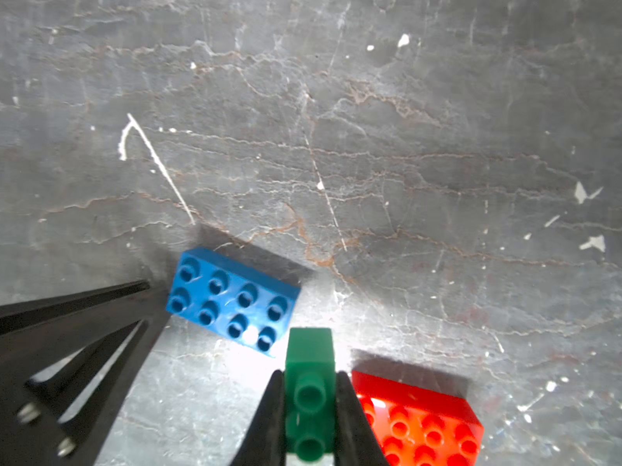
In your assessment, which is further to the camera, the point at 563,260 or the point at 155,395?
the point at 155,395

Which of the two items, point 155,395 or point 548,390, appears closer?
point 548,390

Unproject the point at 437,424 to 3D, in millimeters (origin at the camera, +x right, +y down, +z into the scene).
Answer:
(62, 87, 126)

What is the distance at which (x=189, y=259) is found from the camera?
0.439 ft

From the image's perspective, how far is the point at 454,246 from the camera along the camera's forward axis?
0.131 m

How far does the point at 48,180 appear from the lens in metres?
0.156

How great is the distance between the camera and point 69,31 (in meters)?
0.146

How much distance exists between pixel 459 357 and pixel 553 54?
14.3 centimetres

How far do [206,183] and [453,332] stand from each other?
0.495ft

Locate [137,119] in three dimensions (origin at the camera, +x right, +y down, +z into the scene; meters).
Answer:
(-0.096, -0.058, 0.146)

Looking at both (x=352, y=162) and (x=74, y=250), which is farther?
(x=74, y=250)

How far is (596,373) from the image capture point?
0.128 metres

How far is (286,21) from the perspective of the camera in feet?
0.431

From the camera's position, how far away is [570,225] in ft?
0.405

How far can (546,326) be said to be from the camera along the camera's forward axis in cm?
12.9

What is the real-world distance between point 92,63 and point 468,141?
204mm

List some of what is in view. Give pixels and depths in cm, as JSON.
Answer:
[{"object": "small dark green brick", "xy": [309, 387], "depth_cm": 8.0}, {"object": "blue lego brick", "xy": [233, 300], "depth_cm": 13.2}, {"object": "red brick", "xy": [420, 419], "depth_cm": 12.8}]

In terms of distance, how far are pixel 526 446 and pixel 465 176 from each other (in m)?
0.137
